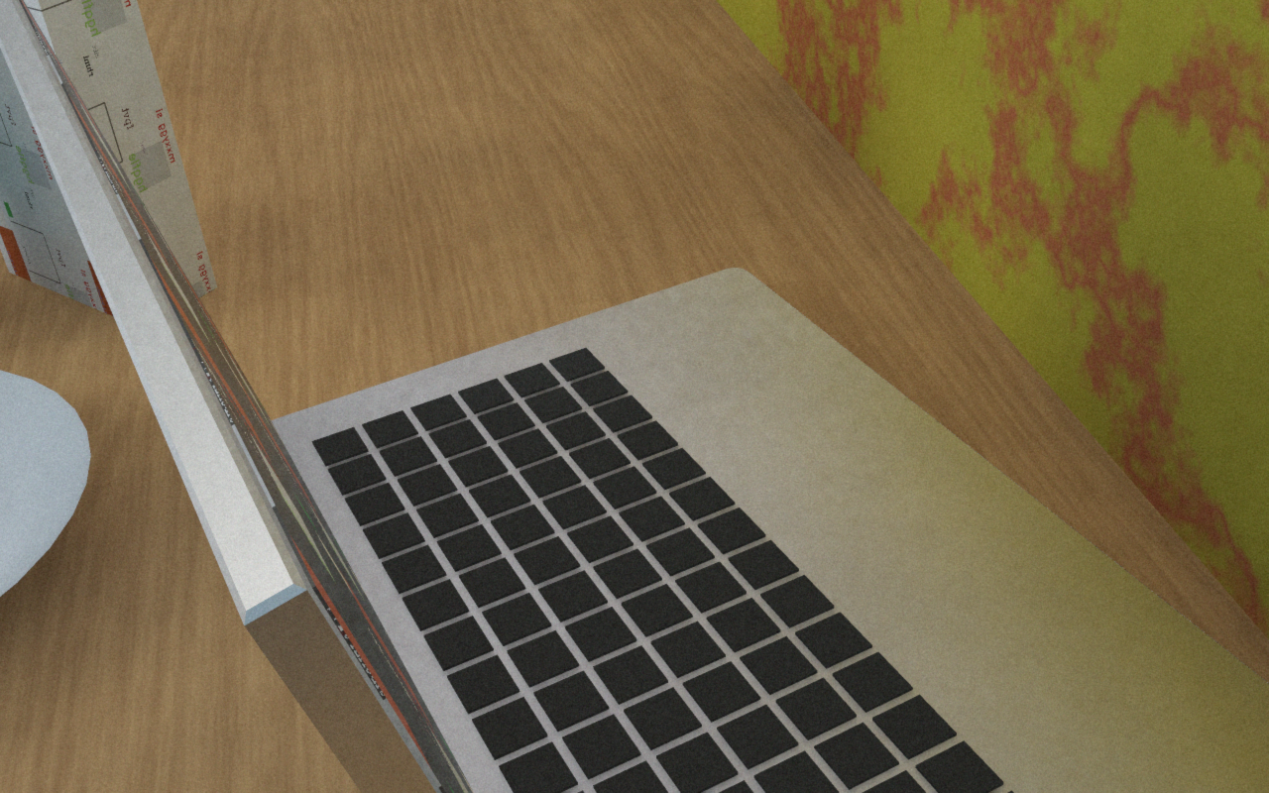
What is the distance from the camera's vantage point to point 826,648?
39.5 cm

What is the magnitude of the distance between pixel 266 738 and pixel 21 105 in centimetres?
30.2

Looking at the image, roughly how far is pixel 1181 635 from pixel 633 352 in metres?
0.226

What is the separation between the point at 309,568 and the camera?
179 millimetres

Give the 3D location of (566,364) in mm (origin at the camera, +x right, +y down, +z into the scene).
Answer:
(-26, -12, 524)

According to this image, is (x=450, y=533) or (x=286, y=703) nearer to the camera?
(x=286, y=703)

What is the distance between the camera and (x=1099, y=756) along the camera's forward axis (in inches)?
14.11

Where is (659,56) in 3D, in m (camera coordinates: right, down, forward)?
(0.015, -0.201, 0.808)

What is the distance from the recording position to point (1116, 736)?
363 mm

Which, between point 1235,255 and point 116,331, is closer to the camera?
point 1235,255

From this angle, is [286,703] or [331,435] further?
[331,435]

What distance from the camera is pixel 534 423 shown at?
1.625ft

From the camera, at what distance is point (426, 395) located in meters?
0.515

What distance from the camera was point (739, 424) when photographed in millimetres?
487

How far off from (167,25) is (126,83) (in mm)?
398

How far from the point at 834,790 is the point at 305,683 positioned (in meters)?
0.221

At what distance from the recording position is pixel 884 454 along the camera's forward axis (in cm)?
46.8

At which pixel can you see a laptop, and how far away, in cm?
[652,554], 43.3 cm
